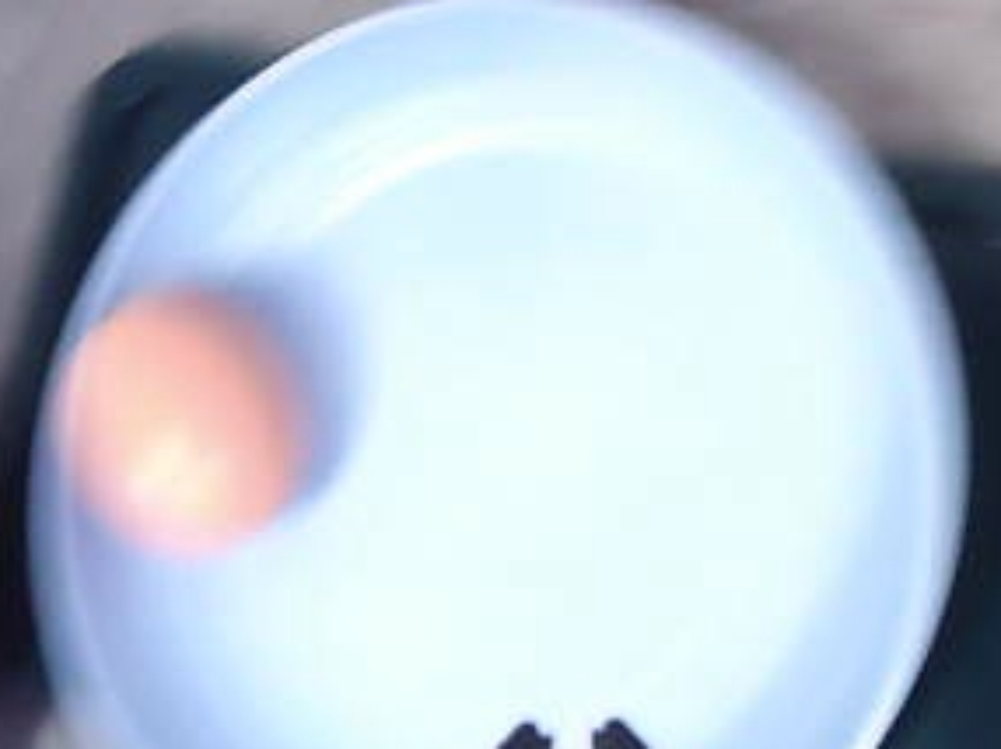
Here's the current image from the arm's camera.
- need width of the pinkish-tan egg
- Around 0.051 metres.
- Tell me the distance from the camera to the pinkish-tan egg.
- Around 0.322 metres.
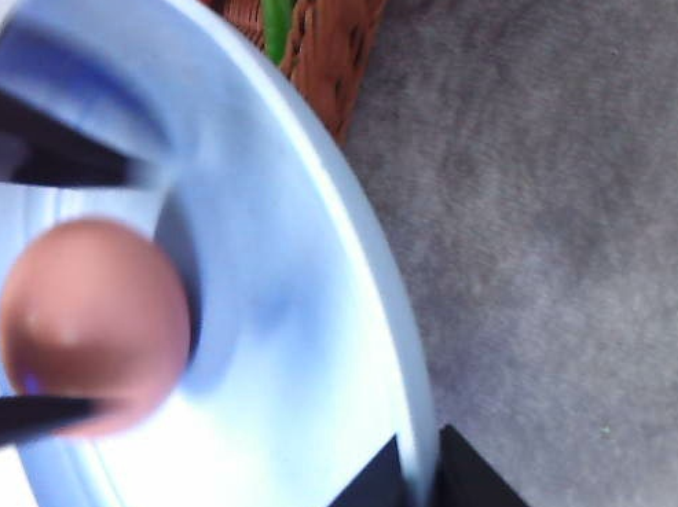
- need width of the egg
- Around 0.050 metres.
- Tell me the distance from the camera to the egg.
- Around 0.153 metres.
